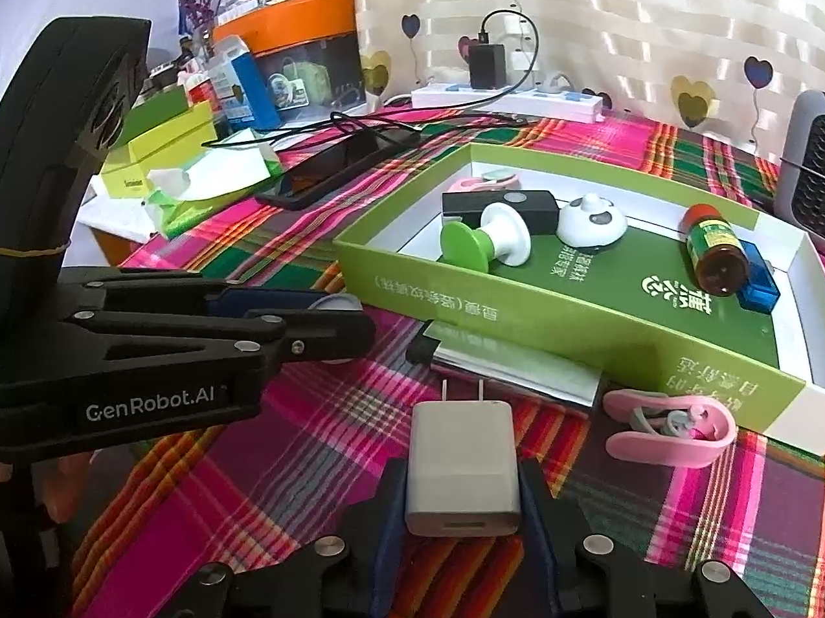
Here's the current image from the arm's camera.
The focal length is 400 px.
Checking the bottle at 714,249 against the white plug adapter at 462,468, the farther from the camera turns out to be the bottle.
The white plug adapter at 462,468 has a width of 3.1 centimetres.
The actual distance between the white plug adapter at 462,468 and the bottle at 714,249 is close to 16.2 centimetres.
